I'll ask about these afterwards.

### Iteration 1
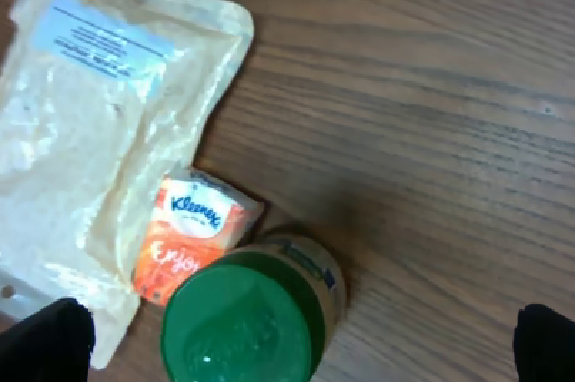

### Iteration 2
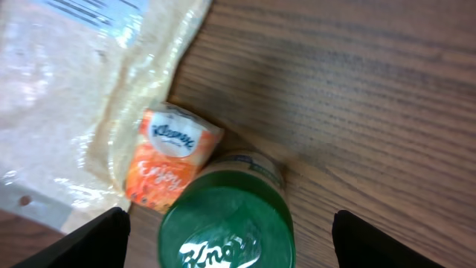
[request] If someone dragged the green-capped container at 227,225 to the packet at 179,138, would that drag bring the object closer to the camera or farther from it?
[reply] farther
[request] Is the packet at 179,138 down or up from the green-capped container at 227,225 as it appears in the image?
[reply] up
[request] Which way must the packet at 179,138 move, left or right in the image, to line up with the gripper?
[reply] right
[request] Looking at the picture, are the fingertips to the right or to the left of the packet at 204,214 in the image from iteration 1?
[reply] right
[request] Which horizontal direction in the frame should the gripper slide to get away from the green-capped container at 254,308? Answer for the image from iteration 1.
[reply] right
